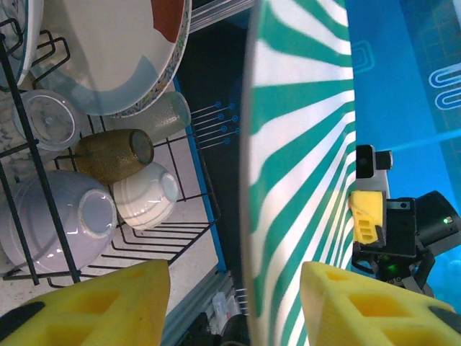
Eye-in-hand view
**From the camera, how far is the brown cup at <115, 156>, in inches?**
roughly 13.8 in

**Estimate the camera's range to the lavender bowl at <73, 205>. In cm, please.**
roughly 26.7 cm

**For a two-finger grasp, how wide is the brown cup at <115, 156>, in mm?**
roughly 67 mm

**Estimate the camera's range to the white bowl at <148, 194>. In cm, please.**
roughly 40.9 cm

